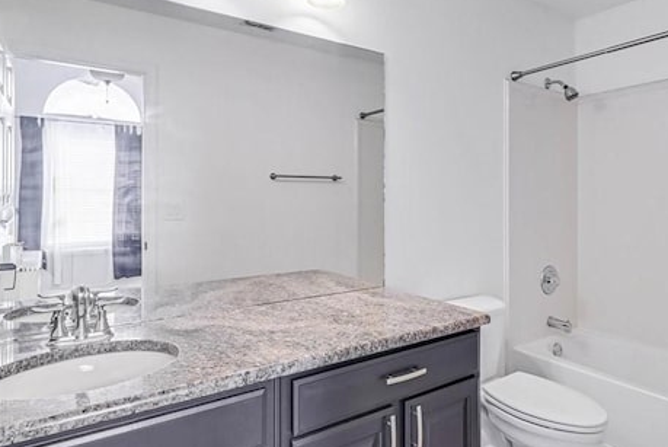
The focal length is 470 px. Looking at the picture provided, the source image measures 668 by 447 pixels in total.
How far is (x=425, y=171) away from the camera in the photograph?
84.9 inches

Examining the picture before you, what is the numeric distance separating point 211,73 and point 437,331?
112cm

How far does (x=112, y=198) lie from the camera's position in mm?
1440

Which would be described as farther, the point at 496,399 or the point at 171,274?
the point at 496,399

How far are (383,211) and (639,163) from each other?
5.54 ft

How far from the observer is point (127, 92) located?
145 centimetres

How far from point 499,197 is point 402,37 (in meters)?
1.00

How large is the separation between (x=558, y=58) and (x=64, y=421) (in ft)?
9.76

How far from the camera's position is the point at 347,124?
6.26ft

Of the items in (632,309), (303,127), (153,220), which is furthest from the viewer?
(632,309)

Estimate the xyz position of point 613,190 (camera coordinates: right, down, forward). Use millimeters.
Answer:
(1685, -203, 2745)

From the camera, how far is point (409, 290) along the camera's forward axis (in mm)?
2120

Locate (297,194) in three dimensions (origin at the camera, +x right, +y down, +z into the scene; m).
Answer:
(-0.14, -0.11, 1.78)

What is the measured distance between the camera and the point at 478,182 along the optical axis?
236 centimetres

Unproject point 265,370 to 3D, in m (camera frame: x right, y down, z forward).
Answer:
(-0.15, 0.32, 1.05)

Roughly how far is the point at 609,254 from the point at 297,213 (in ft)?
6.78

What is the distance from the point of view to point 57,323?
1.28 m

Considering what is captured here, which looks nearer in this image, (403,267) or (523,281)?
(403,267)

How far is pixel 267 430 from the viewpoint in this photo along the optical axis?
3.56 ft

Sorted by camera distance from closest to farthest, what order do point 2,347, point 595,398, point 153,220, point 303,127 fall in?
1. point 2,347
2. point 153,220
3. point 303,127
4. point 595,398

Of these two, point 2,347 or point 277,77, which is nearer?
point 2,347

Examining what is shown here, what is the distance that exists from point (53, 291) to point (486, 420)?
1.86 m

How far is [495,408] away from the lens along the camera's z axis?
196cm
